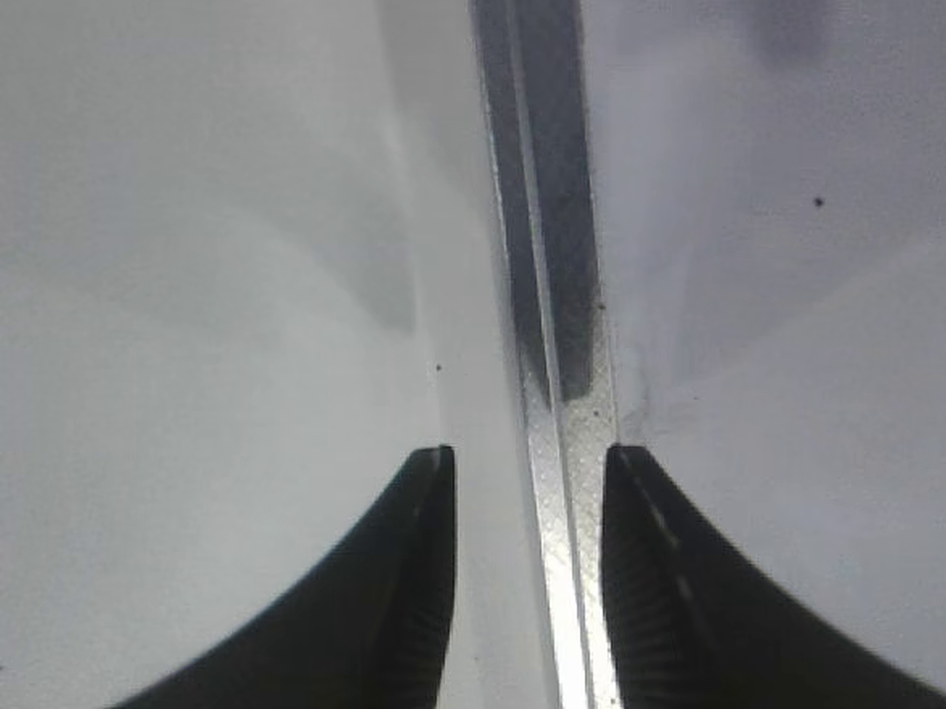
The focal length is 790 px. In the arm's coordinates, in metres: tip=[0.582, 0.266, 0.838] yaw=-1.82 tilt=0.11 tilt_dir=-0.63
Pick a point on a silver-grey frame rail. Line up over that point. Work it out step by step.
Silver-grey frame rail: at (556, 421)
Going straight down, the gripper lands at: (522, 419)
Offset right in the picture ~ 0.006 m
Offset up in the picture ~ 0.000 m
Picture right, in the arm's axes = (cos(yaw), sin(yaw)) = (cos(-1.82), sin(-1.82)) = (-0.247, -0.969)
Picture up, in the arm's axes = (-sin(yaw), cos(yaw)) = (0.969, -0.247)
Move = offset right * picture right + offset up * picture up = 0.006 * (-0.247, -0.969) + 0.000 * (0.969, -0.247) = (-0.001, -0.006) m
Goal = tip + move = (0.582, 0.266) + (-0.001, -0.006) = (0.581, 0.260) m
Length of the move = sqrt((-0.001)**2 + (-0.006)**2) = 0.006 m
Already lined up (within 0.02 m)? 0.006 < 0.02, so yes
